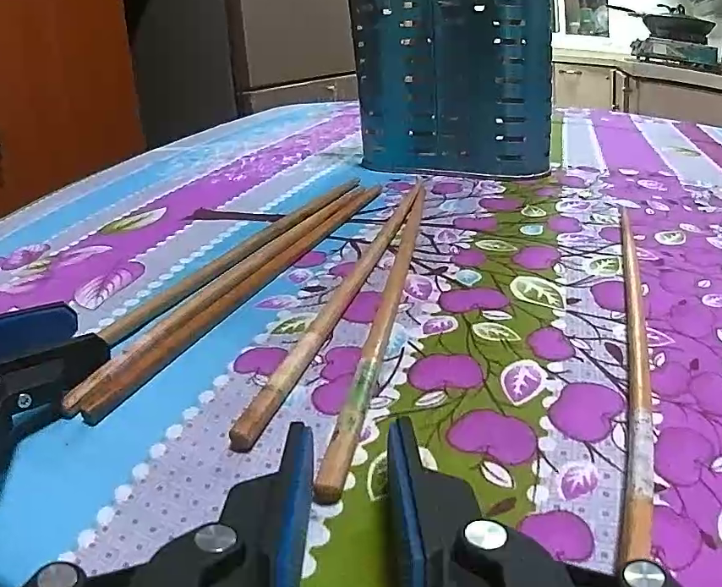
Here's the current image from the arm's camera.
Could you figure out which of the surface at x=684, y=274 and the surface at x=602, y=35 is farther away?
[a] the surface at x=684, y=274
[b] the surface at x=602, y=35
b
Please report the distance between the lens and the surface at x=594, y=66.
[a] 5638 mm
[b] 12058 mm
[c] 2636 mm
c
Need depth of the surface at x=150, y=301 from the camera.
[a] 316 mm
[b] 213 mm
b
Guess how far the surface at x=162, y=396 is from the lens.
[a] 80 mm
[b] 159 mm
b
